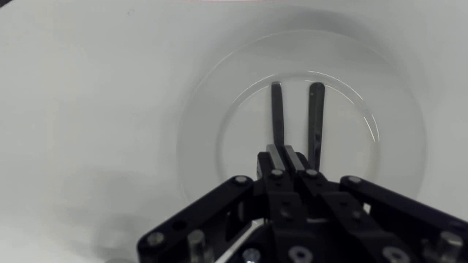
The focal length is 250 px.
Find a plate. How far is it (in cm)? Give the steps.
Location: (374, 134)
Opposite edges: (182, 116), (420, 112)
Span in the image = √((420 − 182)² + (116 − 112)²) = 238 px
Real span ≈ 24.0 cm
Distance from the camera = focal length × real span / span in the image = 250 × 24.0 / 238 = 25.2 cm
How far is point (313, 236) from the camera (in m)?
0.08
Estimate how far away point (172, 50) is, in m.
0.28
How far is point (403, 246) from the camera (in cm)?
7.2
